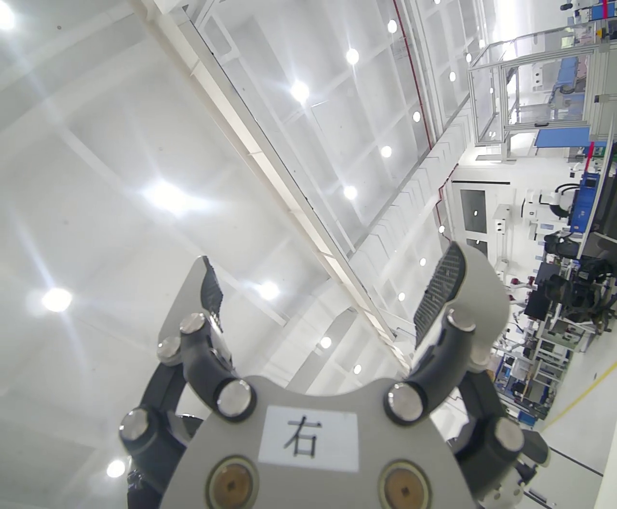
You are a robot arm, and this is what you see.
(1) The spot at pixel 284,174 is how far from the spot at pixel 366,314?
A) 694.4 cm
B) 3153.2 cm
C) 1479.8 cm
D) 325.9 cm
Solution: D) 325.9 cm
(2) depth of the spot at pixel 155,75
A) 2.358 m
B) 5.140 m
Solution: A) 2.358 m
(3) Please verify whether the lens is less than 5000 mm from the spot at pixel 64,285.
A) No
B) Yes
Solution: B) Yes
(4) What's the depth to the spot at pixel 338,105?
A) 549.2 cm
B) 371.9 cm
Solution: B) 371.9 cm
